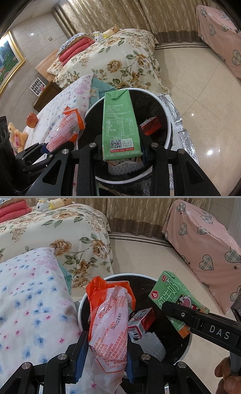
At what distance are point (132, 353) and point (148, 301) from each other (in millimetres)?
228

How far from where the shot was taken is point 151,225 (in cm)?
173.7

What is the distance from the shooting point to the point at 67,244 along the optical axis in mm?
669

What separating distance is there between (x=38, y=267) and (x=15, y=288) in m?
0.065

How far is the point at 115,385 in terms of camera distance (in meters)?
0.083

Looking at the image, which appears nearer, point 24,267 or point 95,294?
point 95,294

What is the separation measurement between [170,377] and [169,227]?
2022 mm

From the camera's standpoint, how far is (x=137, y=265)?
1.181 meters

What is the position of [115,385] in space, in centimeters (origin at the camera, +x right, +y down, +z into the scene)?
(-0.2, 7.5, 8.4)

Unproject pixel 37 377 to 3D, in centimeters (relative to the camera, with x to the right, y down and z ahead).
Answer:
(-5.0, 5.1, 5.2)

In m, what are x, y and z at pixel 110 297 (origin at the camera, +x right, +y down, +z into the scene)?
(-0.009, 0.001, 0.119)

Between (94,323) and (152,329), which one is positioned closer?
(94,323)

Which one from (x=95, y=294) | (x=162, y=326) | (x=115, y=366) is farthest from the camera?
(x=162, y=326)

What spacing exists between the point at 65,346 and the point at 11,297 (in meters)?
0.138

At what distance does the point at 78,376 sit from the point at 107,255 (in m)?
0.751

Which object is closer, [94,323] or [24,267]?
[94,323]

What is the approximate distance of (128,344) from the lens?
92mm

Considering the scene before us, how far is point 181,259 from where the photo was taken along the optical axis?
1532mm

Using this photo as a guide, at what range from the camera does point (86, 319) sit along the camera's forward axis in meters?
0.188

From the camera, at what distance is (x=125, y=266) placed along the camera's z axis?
3.695 feet

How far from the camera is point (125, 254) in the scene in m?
1.305

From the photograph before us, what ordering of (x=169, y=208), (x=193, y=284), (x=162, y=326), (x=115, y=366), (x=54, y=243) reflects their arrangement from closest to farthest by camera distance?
(x=115, y=366)
(x=162, y=326)
(x=54, y=243)
(x=193, y=284)
(x=169, y=208)

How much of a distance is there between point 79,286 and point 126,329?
82.8 cm
